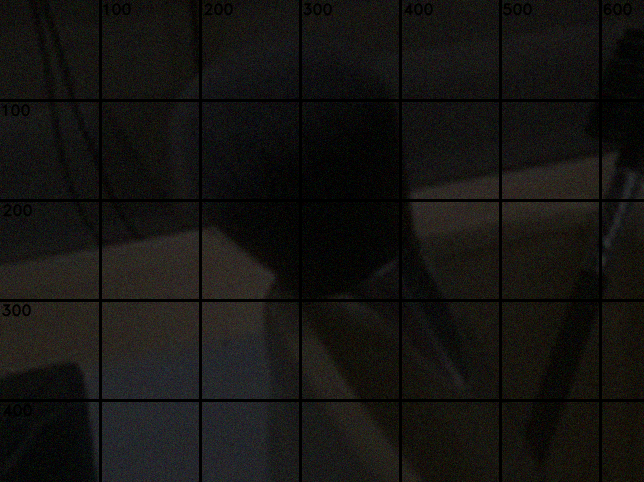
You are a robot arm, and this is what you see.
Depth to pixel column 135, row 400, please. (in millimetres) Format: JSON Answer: {"estimate_mm": 322}
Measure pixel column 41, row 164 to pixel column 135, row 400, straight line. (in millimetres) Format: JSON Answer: {"estimate_mm": 1233}
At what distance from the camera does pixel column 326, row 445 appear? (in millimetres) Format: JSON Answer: {"estimate_mm": 158}
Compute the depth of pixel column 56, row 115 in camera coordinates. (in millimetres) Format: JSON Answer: {"estimate_mm": 1454}
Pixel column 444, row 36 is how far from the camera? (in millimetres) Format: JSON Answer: {"estimate_mm": 1650}
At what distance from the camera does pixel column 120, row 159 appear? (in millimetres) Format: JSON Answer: {"estimate_mm": 1533}
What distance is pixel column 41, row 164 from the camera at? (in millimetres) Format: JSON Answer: {"estimate_mm": 1507}
